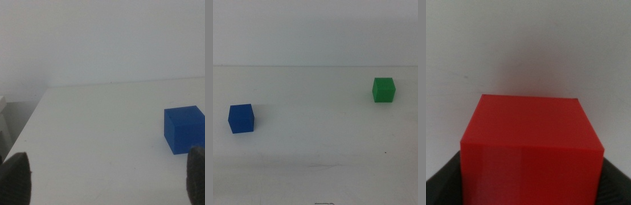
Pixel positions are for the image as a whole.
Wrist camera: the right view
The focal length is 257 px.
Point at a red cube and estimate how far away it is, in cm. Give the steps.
Pixel: (530, 149)
Opposite edges: (460, 150), (603, 150)
Span in pixels = 603 - 460 = 143 px
True span ≈ 5.3 cm
Depth = focal length × true span / span in pixels = 257 × 5.3 / 143 = 9.5 cm
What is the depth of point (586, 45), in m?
0.137
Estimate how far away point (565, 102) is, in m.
0.144
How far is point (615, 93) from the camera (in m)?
0.147
